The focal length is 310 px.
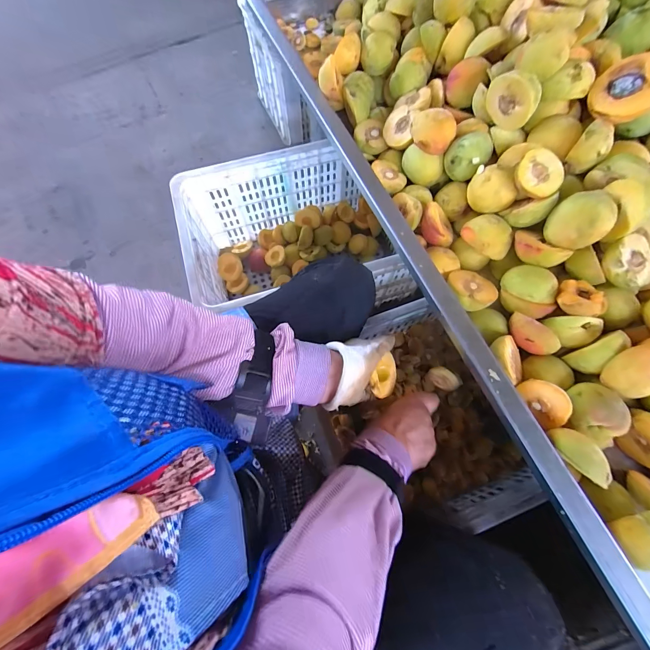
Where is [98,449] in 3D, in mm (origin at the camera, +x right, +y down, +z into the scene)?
(-106, 58, 145)

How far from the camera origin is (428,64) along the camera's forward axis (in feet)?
1.70

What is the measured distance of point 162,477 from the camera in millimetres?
163

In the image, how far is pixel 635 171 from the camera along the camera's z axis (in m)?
0.35

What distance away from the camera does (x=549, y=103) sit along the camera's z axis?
1.292 ft

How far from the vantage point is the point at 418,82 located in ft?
1.66

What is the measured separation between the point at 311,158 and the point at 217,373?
2.109 ft

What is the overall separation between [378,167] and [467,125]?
0.439ft

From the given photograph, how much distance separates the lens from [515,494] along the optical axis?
480mm

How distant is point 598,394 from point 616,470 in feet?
0.36

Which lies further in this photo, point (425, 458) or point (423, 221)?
point (423, 221)

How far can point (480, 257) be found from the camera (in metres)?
0.44

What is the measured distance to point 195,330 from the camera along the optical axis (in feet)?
0.91

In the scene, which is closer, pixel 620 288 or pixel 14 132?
pixel 620 288

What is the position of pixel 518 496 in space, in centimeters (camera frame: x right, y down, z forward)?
(29.1, 25.9, 47.0)

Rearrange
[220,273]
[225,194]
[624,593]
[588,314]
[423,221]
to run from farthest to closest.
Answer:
[220,273] → [225,194] → [423,221] → [588,314] → [624,593]

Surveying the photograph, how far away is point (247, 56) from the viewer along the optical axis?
1274 millimetres

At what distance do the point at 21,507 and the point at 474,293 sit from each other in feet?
1.38

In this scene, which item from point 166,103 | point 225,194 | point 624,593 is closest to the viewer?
point 624,593

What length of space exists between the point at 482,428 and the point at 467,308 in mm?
315

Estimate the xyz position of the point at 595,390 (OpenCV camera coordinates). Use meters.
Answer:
(0.296, 0.071, 0.341)

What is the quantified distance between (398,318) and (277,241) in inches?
18.89
